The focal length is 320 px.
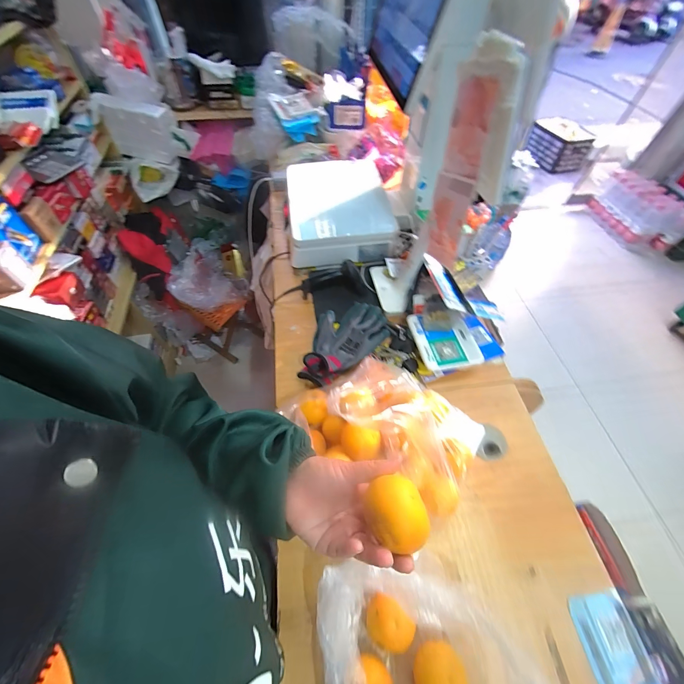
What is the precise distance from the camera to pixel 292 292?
29.96 inches

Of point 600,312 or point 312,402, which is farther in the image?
point 600,312

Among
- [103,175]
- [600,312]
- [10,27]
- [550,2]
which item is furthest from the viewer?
[600,312]

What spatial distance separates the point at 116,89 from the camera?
3.951 ft

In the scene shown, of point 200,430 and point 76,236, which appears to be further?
point 76,236

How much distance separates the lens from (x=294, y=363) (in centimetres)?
65.0

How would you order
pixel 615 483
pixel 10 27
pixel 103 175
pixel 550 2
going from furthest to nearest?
1. pixel 615 483
2. pixel 103 175
3. pixel 10 27
4. pixel 550 2

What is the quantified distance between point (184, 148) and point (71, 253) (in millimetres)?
713

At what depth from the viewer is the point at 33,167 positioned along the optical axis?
944 millimetres

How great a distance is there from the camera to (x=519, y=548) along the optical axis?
1.566ft

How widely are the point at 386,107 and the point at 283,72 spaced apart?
0.507 meters

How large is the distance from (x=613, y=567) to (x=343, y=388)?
0.602 m

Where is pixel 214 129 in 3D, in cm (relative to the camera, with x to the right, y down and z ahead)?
(-58.4, -97.4, 145.3)

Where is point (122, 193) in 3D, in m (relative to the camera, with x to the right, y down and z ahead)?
(-0.973, -0.656, 1.404)

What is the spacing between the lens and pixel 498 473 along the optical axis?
21.03 inches

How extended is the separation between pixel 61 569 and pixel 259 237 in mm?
1361

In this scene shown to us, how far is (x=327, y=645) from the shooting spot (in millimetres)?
360

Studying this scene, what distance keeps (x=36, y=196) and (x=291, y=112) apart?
0.825 metres

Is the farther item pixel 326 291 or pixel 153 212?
pixel 153 212

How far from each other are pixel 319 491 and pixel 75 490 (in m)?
0.222

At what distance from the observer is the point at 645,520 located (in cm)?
128.4

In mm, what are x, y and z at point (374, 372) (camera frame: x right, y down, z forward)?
(53, 51, 527)

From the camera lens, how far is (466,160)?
48.4cm
